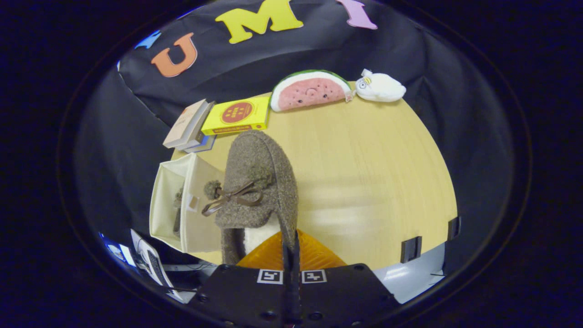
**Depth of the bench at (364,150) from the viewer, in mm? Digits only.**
385

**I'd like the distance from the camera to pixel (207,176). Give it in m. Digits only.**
0.323

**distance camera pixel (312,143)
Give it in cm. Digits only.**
43.6

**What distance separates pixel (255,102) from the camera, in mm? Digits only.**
535

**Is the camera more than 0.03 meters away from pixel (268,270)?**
Yes.

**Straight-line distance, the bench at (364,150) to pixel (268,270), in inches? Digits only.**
16.0

